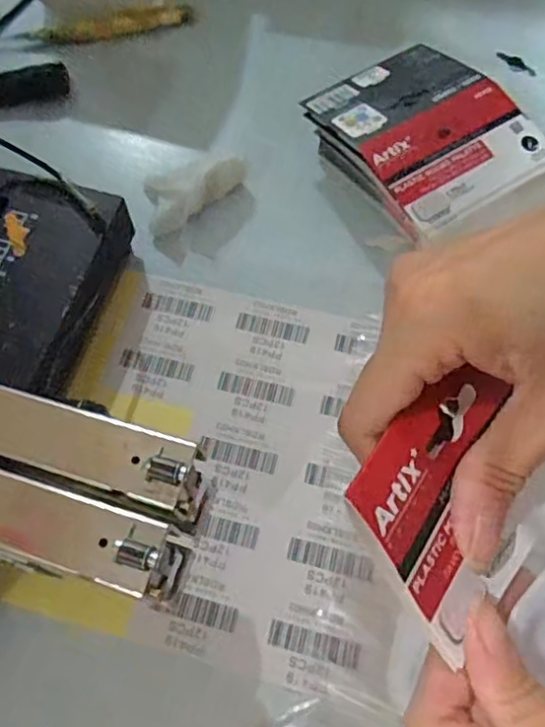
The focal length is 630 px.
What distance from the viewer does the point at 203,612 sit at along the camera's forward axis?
0.315 meters

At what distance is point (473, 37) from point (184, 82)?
0.720 ft

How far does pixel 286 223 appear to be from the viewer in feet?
1.354

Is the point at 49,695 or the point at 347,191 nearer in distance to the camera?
the point at 49,695

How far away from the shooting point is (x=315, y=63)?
467mm

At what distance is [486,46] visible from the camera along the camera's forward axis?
0.467m

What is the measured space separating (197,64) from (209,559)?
0.366 metres

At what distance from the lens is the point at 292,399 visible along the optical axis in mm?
362

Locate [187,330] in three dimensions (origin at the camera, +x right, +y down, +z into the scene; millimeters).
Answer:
(-51, -20, 377)

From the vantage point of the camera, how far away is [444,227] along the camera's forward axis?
360 millimetres

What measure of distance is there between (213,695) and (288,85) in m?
0.405

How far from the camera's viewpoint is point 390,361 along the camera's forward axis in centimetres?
18.0

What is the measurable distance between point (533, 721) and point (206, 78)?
45.4 cm

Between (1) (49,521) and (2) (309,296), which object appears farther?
(2) (309,296)

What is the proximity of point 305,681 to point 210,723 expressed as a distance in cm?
4.7

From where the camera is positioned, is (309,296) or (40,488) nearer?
(40,488)

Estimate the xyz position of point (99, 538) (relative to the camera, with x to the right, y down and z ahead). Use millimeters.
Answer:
(-60, 60, 219)

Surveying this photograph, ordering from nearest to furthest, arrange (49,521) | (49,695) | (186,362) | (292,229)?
(49,521), (49,695), (186,362), (292,229)

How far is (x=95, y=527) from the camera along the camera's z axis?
221mm

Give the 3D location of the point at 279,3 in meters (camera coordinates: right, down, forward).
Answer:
(0.005, -0.283, 0.486)

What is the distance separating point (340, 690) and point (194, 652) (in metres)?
0.070

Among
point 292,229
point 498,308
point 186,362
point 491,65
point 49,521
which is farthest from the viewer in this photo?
point 491,65

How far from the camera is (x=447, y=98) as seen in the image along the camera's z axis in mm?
387
